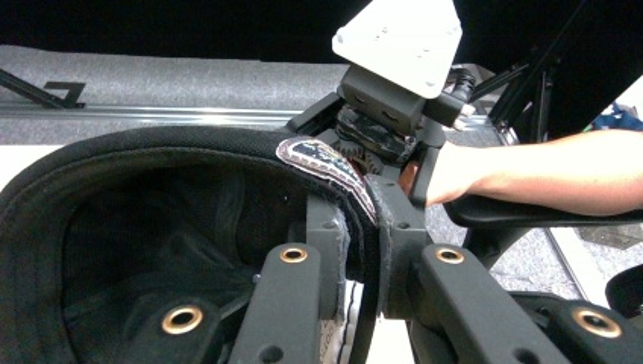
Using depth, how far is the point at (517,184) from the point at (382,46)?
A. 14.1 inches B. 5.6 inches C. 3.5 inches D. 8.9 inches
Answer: D
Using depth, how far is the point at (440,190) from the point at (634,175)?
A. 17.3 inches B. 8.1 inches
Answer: B
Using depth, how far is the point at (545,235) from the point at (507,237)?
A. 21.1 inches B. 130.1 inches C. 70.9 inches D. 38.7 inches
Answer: D
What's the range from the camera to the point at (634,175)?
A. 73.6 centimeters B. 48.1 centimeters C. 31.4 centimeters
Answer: C
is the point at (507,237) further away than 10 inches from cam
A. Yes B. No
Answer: A
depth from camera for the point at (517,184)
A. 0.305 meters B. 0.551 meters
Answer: A
